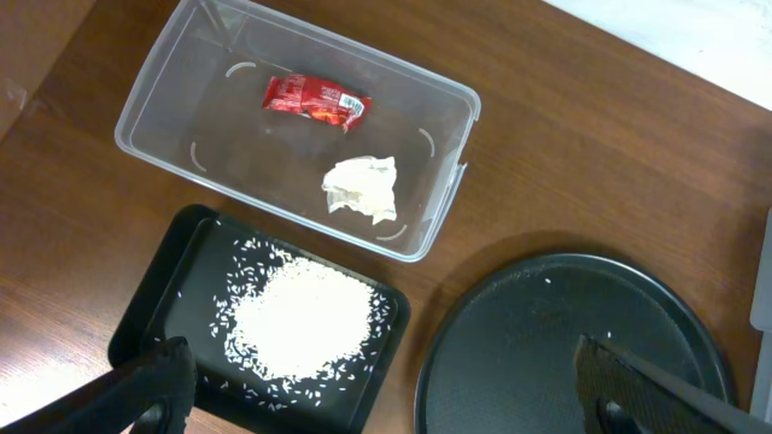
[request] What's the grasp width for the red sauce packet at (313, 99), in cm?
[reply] approx. 4.3 cm
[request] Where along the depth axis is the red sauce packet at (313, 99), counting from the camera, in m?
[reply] approx. 0.447 m
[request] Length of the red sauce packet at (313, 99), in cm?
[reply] approx. 11.6 cm
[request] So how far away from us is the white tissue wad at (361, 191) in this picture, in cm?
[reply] approx. 43.7 cm
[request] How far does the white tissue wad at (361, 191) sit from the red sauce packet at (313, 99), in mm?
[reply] approx. 120 mm
